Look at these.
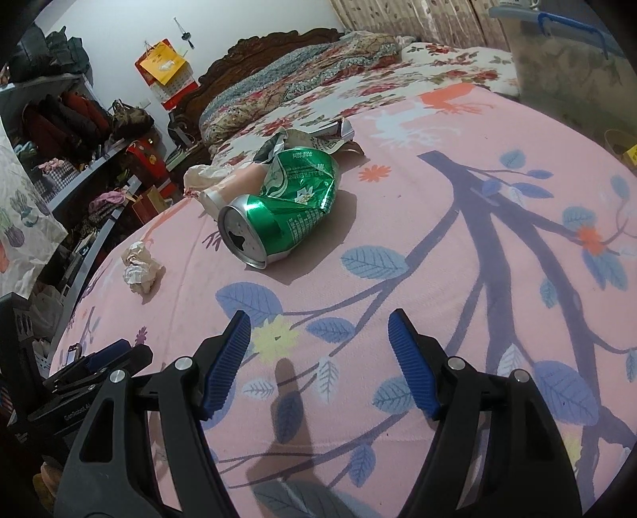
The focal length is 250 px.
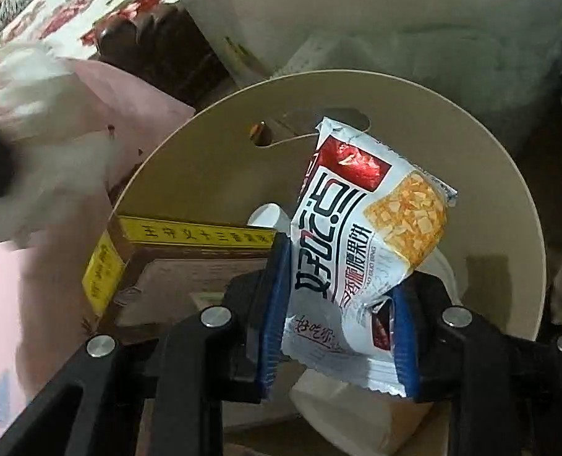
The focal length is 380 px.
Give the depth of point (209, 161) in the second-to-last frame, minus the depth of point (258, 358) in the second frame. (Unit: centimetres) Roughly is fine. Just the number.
160
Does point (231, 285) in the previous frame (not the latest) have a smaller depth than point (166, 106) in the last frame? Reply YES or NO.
YES
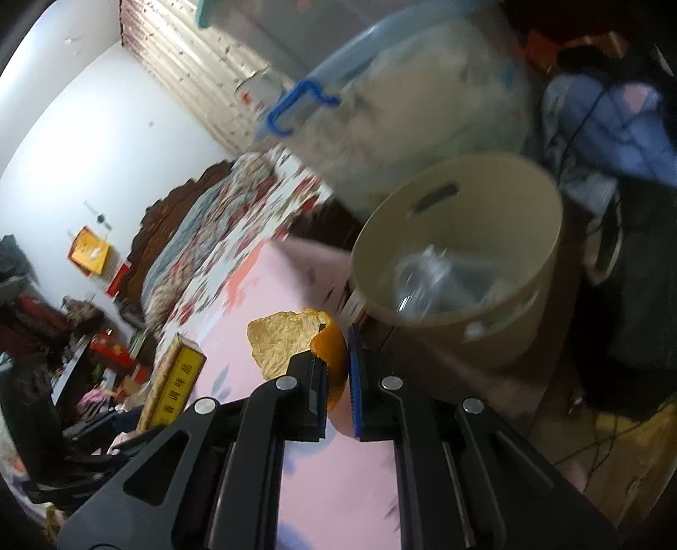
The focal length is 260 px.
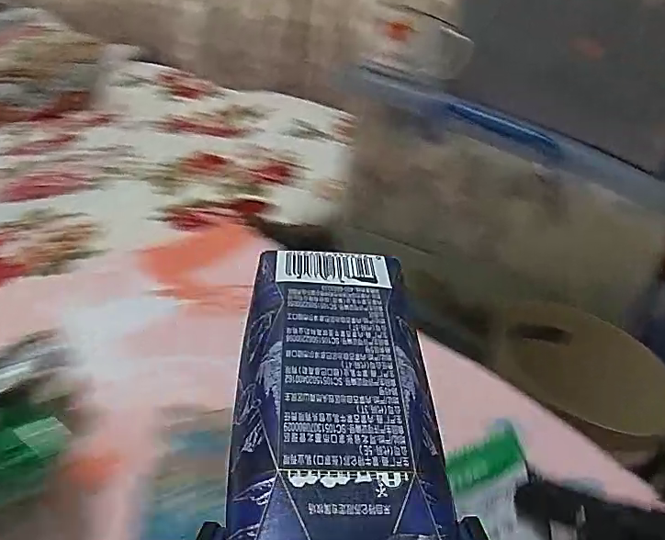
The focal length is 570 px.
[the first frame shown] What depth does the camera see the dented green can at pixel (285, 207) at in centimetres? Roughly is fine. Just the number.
16
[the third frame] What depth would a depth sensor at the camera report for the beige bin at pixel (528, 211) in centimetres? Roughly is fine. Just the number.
21
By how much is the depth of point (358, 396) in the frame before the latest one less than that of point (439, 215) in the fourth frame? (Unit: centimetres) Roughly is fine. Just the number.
60
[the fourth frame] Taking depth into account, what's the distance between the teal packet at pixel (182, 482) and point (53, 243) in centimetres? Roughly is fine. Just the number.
55
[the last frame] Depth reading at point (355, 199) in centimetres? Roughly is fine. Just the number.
74
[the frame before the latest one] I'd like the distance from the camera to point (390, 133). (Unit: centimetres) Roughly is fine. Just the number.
30
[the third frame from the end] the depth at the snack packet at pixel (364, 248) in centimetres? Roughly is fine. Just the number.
10
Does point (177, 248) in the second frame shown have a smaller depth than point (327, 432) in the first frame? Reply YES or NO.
NO
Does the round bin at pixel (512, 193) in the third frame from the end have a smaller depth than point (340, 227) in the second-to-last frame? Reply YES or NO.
YES
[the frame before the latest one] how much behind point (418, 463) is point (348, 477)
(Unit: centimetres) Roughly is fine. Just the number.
7
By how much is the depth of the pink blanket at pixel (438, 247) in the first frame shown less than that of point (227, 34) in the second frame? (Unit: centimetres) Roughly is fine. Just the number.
19
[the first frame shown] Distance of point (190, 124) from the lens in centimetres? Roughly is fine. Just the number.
178
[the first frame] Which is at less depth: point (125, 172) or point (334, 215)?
point (334, 215)
